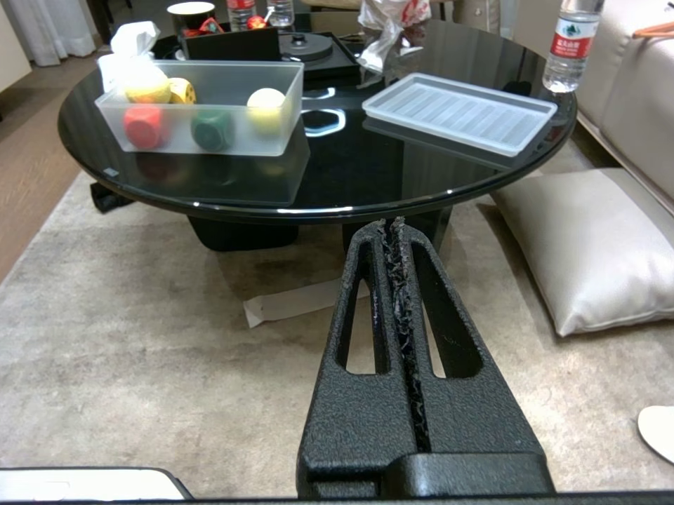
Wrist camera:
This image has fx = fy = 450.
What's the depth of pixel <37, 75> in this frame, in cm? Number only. 209.8
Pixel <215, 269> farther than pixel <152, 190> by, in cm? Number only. 49.1
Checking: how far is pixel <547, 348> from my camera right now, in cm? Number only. 89.0
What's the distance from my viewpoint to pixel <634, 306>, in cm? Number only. 87.0
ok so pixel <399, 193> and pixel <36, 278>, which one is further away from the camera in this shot pixel <36, 278>
